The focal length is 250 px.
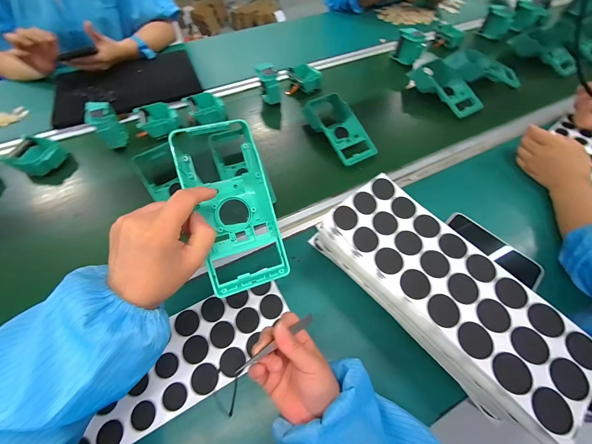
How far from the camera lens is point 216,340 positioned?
1.120ft

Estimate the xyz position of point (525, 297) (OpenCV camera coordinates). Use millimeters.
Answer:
(255, 85, 278)

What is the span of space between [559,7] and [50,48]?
1688 mm

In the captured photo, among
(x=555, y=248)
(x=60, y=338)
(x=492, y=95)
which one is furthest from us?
(x=492, y=95)

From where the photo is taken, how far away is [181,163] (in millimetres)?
277

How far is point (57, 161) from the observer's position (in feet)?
1.669

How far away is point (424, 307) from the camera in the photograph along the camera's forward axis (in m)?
0.271

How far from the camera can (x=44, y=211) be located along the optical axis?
53.3 cm

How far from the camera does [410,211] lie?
0.336 m

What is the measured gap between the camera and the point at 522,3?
810 millimetres

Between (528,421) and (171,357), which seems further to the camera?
(171,357)

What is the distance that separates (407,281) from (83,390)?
301 millimetres

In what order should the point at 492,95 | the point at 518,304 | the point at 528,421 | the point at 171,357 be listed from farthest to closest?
the point at 492,95 → the point at 171,357 → the point at 518,304 → the point at 528,421

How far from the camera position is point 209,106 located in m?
0.583

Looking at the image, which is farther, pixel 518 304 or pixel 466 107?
pixel 466 107

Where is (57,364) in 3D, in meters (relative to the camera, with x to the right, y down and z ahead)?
(-0.166, 0.099, 0.175)

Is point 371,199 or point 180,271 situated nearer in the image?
point 180,271

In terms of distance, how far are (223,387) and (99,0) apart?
963 mm

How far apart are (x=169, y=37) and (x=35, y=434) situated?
3.180ft

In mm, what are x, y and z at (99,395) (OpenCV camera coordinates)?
(-146, 129, 187)

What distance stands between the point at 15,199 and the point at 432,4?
1.394 m

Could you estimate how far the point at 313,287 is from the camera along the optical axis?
1.272ft

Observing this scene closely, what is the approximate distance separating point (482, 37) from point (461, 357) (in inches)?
40.84
